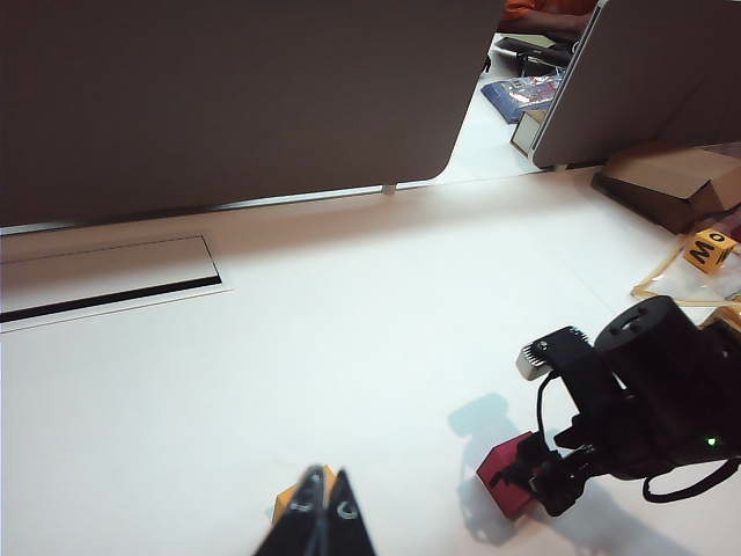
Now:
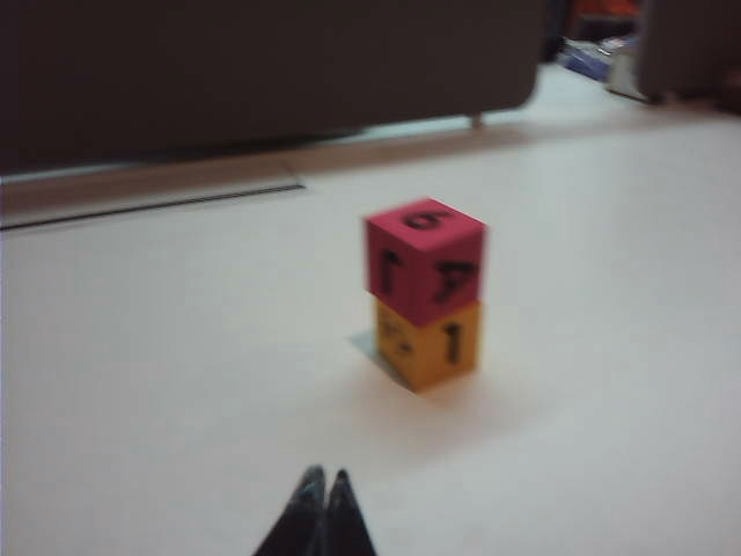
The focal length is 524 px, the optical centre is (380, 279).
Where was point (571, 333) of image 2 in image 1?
[422, 501]
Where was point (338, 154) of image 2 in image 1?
[256, 224]
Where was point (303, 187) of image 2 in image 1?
[219, 280]
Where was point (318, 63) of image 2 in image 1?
[244, 149]
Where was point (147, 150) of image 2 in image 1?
[60, 217]
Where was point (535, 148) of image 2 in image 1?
[434, 235]
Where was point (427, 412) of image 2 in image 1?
out of view
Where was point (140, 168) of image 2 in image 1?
[51, 230]
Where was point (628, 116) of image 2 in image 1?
[521, 191]
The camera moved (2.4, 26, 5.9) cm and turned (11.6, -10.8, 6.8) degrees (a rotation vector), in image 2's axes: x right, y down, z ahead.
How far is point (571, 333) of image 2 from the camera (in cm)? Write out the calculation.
In image 1: (422, 501)
Lens distortion: small
Without the rotation = (422, 501) rotated by (-11.6, 10.8, -6.8) degrees = (574, 639)
Parallax in y = 639 - 333 = 306 px
Pixels from centre = 639 - 279 = 360 px
Depth = (focal length · move down - pixels from centre · move ahead) / parallax = (524 · 26 - 360 · 5.9) / 306 = (13624 - 2124) / 306 = 11500 / 306 = 37.6 cm
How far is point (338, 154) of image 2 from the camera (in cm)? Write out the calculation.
In image 1: (256, 224)
Lens distortion: small
Without the rotation = (256, 224) rotated by (-11.6, 10.8, -6.8) degrees = (358, 339)
Parallax in y = 339 - 154 = 185 px
Pixels from centre = 339 - 279 = 60 px
Depth = (focal length · move down - pixels from centre · move ahead) / parallax = (524 · 26 - 60 · 5.9) / 185 = (13624 - 354) / 185 = 13270 / 185 = 71.7 cm
